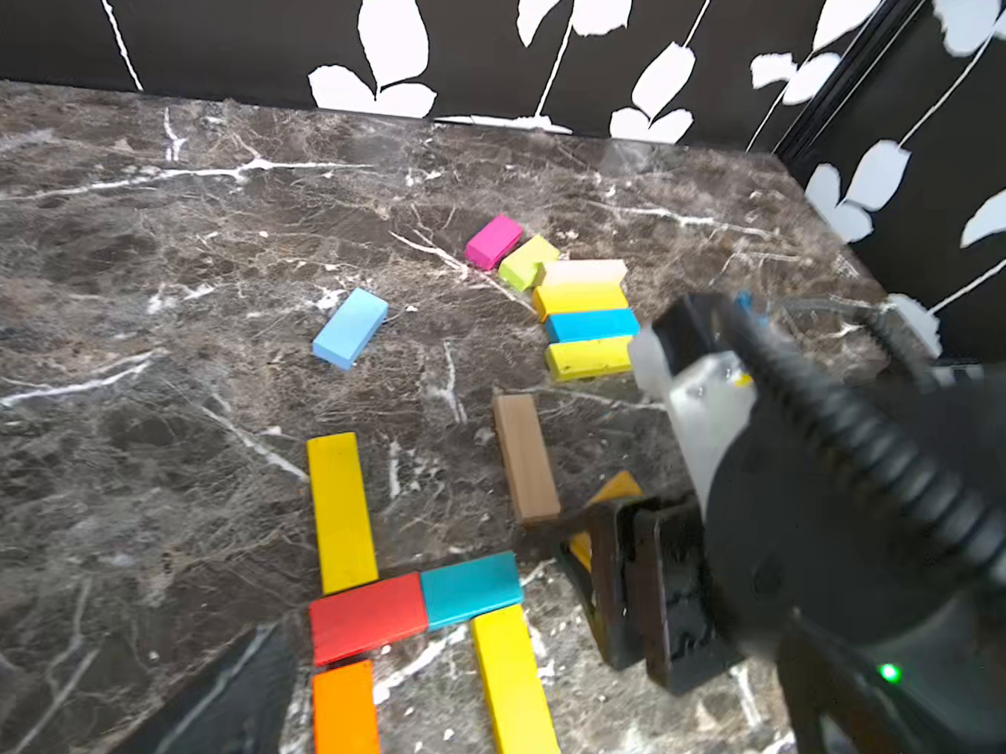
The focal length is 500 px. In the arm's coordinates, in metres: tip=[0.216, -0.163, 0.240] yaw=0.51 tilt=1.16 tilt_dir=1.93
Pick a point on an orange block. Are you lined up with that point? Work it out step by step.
Orange block: pixel (344, 713)
Going straight down, the gripper lands at: (394, 728)
Gap right in the picture: about -0.027 m
Gap up in the picture: about 0.003 m
Picture right, in the arm's axes = (cos(yaw), sin(yaw)) = (cos(0.51), sin(0.51)) = (0.873, 0.488)
Picture up, in the arm's axes = (-sin(yaw), cos(yaw)) = (-0.488, 0.873)
Move = gap right * picture right + gap up * picture up = -0.027 * (0.873, 0.488) + 0.003 * (-0.488, 0.873) = (-0.025, -0.011) m
New position = tip + move = (0.216, -0.163) + (-0.025, -0.011) = (0.191, -0.174) m
Length of the move = sqrt((-0.025)^2 + (-0.011)^2) = 0.027 m
Lined up (within 0.02 m)? 0.027 >= 0.02, so no
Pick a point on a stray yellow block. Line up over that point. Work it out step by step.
Stray yellow block: pixel (529, 750)
Going straight down, the gripper lands at: (394, 728)
Gap right in the picture: about 0.071 m
Gap up in the picture: about -0.010 m
Picture right, in the arm's axes = (cos(yaw), sin(yaw)) = (cos(0.51), sin(0.51)) = (0.873, 0.488)
Picture up, in the arm's axes = (-sin(yaw), cos(yaw)) = (-0.488, 0.873)
Move = gap right * picture right + gap up * picture up = 0.071 * (0.873, 0.488) + (-0.010) * (-0.488, 0.873) = (0.067, 0.026) m
New position = tip + move = (0.216, -0.163) + (0.067, 0.026) = (0.283, -0.137) m
Length of the move = sqrt(0.067^2 + 0.026^2) = 0.072 m
Lined up before moving (within 0.02 m)? 0.072 >= 0.02, so no
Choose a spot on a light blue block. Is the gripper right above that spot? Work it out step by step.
Light blue block: pixel (344, 337)
Going straight down, the gripper lands at: (394, 728)
Gap right in the picture: about -0.073 m
Gap up in the picture: about 0.221 m
Picture right, in the arm's axes = (cos(yaw), sin(yaw)) = (cos(0.51), sin(0.51)) = (0.873, 0.488)
Picture up, in the arm's axes = (-sin(yaw), cos(yaw)) = (-0.488, 0.873)
Move = gap right * picture right + gap up * picture up = -0.073 * (0.873, 0.488) + 0.221 * (-0.488, 0.873) = (-0.172, 0.157) m
New position = tip + move = (0.216, -0.163) + (-0.172, 0.157) = (0.044, -0.006) m
Length of the move = sqrt((-0.172)^2 + 0.157^2) = 0.233 m
Lined up (within 0.02 m)? 0.233 >= 0.02, so no
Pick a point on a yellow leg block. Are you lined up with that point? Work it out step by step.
Yellow leg block: pixel (578, 358)
Going straight down, the gripper lands at: (394, 728)
Gap right in the picture: about 0.114 m
Gap up in the picture: about 0.245 m
Picture right, in the arm's axes = (cos(yaw), sin(yaw)) = (cos(0.51), sin(0.51)) = (0.873, 0.488)
Picture up, in the arm's axes = (-sin(yaw), cos(yaw)) = (-0.488, 0.873)
Move = gap right * picture right + gap up * picture up = 0.114 * (0.873, 0.488) + 0.245 * (-0.488, 0.873) = (-0.020, 0.270) m
New position = tip + move = (0.216, -0.163) + (-0.020, 0.270) = (0.196, 0.107) m
Length of the move = sqrt((-0.020)^2 + 0.270^2) = 0.271 m
Lined up (within 0.02 m)? 0.271 >= 0.02, so no
